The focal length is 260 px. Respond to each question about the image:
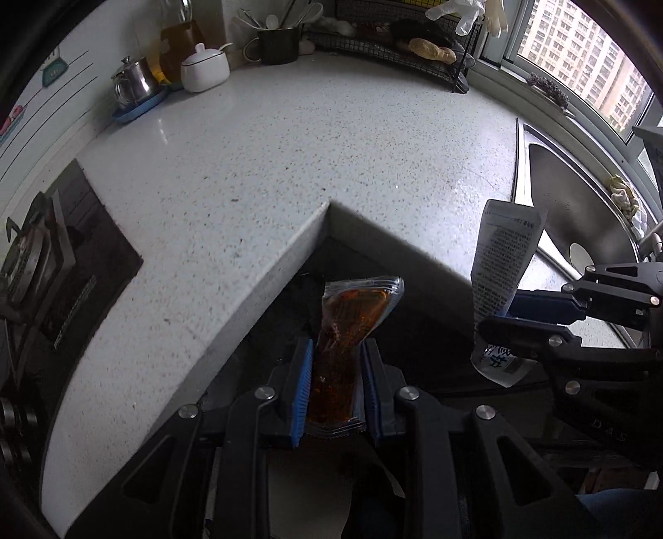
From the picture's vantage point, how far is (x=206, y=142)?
23.6 cm

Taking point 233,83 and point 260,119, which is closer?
point 260,119

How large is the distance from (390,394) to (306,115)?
0.304 metres

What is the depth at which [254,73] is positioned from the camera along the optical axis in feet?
1.121

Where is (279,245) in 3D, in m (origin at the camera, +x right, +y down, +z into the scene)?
(-0.039, -0.024, 0.180)

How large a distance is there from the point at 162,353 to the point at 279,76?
1.444ft

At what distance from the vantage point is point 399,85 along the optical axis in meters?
0.329

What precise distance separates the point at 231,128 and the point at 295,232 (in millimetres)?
184

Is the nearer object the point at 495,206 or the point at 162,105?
the point at 495,206

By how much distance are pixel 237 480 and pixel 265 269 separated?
142 millimetres

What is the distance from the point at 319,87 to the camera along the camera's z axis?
0.304m

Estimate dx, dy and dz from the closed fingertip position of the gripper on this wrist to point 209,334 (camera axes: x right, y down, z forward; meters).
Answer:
(-0.081, 0.002, 0.019)

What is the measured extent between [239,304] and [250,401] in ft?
0.320

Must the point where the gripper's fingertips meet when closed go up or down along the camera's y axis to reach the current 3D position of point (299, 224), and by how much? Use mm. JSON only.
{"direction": "up", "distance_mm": 75}

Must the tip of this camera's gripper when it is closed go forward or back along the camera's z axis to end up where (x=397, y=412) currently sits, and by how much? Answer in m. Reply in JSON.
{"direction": "back", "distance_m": 0.059}

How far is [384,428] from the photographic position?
65mm

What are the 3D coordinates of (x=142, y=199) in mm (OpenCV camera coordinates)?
(-196, -81, 197)

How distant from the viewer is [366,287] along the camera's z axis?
12.2cm

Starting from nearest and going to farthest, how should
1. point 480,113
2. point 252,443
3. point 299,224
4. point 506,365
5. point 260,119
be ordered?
1. point 252,443
2. point 506,365
3. point 299,224
4. point 260,119
5. point 480,113

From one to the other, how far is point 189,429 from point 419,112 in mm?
392

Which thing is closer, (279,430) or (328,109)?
(279,430)

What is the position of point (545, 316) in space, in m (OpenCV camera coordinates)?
(0.120, 0.021, 0.105)

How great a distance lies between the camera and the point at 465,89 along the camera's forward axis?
13.50 inches

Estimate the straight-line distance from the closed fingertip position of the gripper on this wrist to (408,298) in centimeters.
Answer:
13.1

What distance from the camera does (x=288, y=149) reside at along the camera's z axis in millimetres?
229

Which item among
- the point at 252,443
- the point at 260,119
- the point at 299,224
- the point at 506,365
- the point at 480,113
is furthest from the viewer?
the point at 480,113

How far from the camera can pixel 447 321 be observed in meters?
0.227
